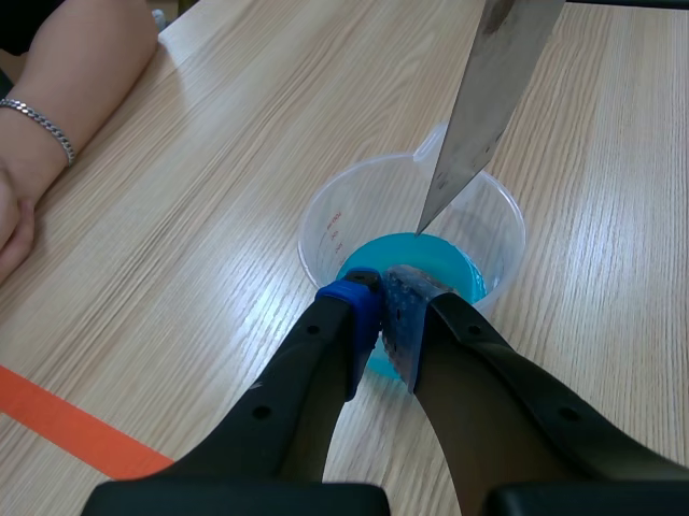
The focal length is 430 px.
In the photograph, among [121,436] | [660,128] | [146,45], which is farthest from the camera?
[146,45]

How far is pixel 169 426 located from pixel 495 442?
0.665 feet

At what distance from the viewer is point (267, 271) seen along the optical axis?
0.917 feet

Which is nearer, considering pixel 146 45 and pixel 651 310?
pixel 651 310

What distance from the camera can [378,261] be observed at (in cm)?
23.8

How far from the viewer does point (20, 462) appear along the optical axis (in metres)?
0.23

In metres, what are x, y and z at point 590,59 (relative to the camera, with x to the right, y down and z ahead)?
(0.216, -0.185, 0.372)

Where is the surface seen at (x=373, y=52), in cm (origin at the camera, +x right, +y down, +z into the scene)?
(2.5, -21.4, 41.8)

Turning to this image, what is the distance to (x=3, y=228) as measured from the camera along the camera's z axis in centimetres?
28.8

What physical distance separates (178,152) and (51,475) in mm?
253

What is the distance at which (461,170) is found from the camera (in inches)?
4.89

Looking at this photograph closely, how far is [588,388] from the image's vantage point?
21.4cm

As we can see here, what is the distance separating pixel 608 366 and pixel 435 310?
0.17 metres

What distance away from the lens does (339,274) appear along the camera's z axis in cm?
22.4

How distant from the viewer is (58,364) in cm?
25.6

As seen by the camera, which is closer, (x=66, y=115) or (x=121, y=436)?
(x=121, y=436)

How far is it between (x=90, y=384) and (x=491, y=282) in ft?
0.76

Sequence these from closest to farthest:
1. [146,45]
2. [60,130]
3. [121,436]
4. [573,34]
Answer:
[121,436]
[60,130]
[573,34]
[146,45]

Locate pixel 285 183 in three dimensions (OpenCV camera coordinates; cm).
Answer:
(-4.8, -6.4, 32.5)

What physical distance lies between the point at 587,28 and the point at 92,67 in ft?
1.52

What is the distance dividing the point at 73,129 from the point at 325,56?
9.50 inches

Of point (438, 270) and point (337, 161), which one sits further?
point (337, 161)

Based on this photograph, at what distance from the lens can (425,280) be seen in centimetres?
11.4
